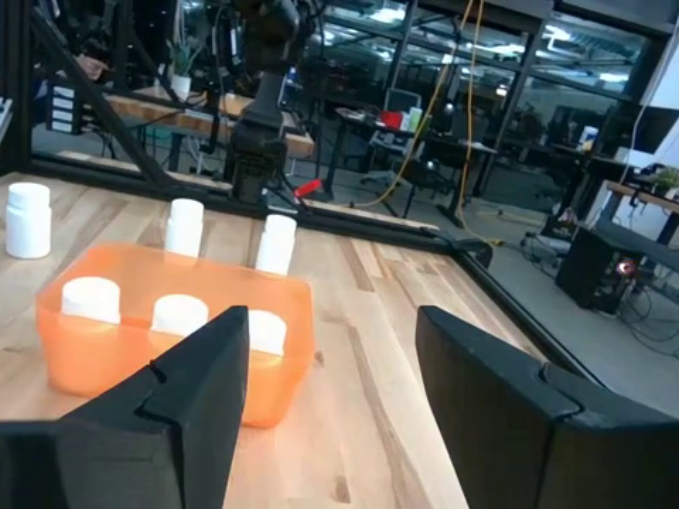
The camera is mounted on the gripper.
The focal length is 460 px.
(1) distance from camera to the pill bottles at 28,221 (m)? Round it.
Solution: Along the camera's viewing axis, the pill bottles at 28,221 is 0.4 m out.
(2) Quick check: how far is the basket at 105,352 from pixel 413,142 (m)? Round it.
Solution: The basket at 105,352 and pixel 413,142 are 3.4 m apart.
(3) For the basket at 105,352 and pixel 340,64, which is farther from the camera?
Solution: Of the basket at 105,352 and pixel 340,64, the more distant from the viewpoint is pixel 340,64.
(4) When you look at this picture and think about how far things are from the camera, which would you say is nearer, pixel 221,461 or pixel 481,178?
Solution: Between pixel 221,461 and pixel 481,178, the one that comes first in depth is pixel 221,461.
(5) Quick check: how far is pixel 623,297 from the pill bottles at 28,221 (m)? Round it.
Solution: The distance separating pixel 623,297 and the pill bottles at 28,221 is roughly 3.3 m.
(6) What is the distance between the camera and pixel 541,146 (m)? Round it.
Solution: Measured from the camera, pixel 541,146 is 4.2 m away.
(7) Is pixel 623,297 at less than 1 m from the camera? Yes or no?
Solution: no
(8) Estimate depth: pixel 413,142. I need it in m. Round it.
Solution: In this image, the depth of pixel 413,142 is roughly 3.5 m.
